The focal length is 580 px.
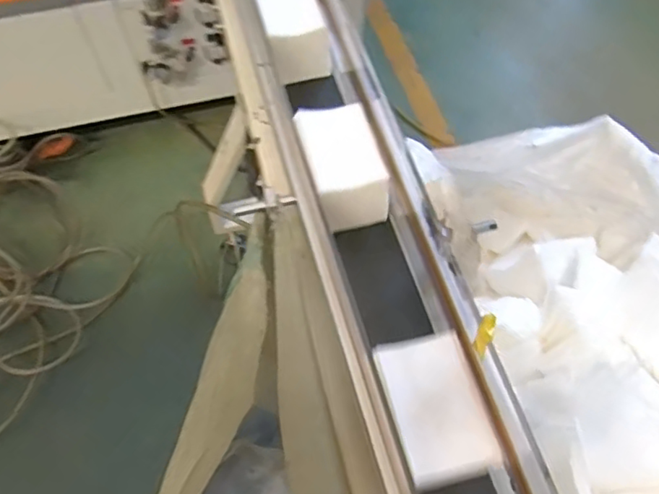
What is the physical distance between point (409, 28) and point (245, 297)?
1958 millimetres

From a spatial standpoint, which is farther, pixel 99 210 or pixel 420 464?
pixel 99 210

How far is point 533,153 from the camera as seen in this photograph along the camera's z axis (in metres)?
1.066

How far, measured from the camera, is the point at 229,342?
68.3cm

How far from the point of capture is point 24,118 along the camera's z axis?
1.733 metres

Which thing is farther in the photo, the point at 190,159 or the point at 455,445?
the point at 190,159

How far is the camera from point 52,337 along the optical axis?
151.7 centimetres

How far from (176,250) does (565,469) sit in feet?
3.873

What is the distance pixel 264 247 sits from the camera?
642mm

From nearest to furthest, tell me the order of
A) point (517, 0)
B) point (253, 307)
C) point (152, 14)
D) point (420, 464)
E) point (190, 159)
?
point (420, 464)
point (253, 307)
point (152, 14)
point (190, 159)
point (517, 0)

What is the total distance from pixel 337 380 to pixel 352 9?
53.03 inches

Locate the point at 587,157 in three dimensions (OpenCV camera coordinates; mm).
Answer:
(495, -173, 1107)

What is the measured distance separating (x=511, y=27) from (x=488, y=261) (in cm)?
138.1

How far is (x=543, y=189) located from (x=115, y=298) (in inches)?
45.04

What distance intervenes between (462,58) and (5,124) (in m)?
1.595

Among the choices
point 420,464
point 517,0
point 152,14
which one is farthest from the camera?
point 517,0

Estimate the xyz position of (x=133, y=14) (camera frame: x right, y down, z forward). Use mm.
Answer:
(-536, -634, 1574)

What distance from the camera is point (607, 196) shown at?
3.670 feet

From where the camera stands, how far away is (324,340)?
557 mm

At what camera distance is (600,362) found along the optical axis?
0.861 m

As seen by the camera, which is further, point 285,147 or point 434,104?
point 434,104

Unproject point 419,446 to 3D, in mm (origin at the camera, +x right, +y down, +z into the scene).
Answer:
(78, 172, 498)

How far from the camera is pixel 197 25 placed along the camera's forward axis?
163.2 cm
